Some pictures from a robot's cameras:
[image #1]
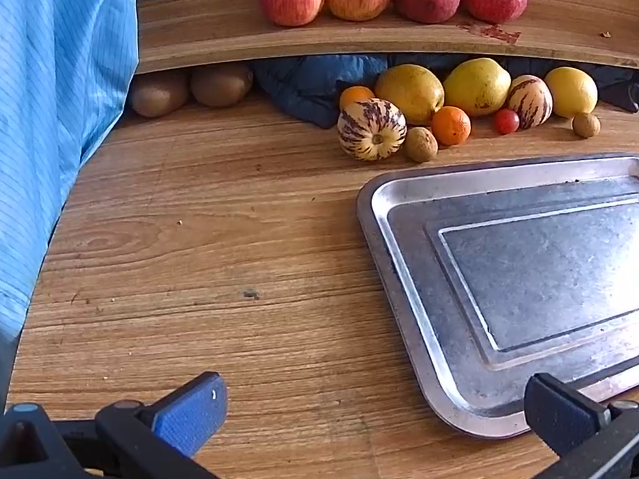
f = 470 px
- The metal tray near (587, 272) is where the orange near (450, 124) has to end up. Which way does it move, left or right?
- right
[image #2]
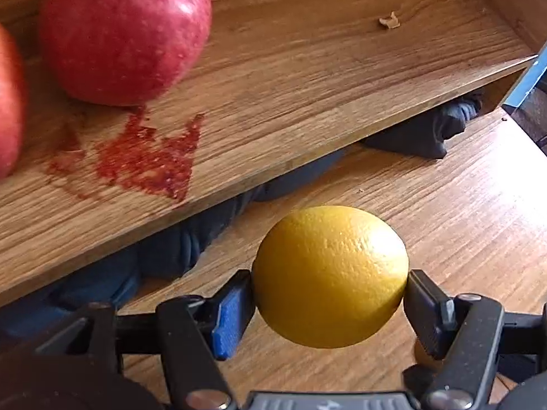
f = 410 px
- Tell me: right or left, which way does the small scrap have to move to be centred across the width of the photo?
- left
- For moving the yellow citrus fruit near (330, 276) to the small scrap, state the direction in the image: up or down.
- up
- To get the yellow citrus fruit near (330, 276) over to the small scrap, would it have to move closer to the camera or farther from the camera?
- farther
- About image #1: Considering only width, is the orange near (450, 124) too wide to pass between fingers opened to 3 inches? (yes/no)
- no
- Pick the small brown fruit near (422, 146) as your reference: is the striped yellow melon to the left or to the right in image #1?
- right
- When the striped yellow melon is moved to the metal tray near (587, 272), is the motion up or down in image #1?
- down
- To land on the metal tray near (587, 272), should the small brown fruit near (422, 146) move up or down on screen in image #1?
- down
